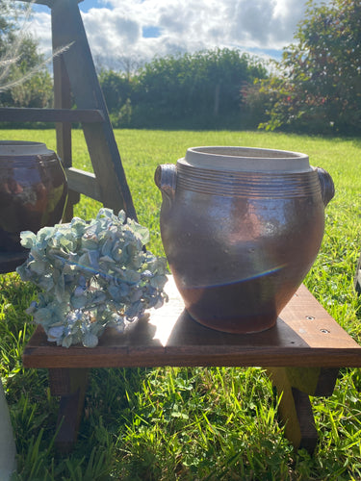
In reality, the brown glazed pot at (242, 232) is 24.9 centimeters wide.
Comparing the bench leg at (300, 400) with the brown glazed pot at (242, 232), the nearer to the camera is the brown glazed pot.
The actual distance between the pot rim at (245, 159) and the bench leg at (300, 400) is close to 38.6 centimeters.
To fit around the hydrangea flower at (91, 277), the fingers should spread 19.5 centimeters.
Measured from the camera, the pot rim at (245, 159) is 76.4 centimeters away.
The camera depth at the hydrangea flower at (91, 277) is 80.4 centimeters.
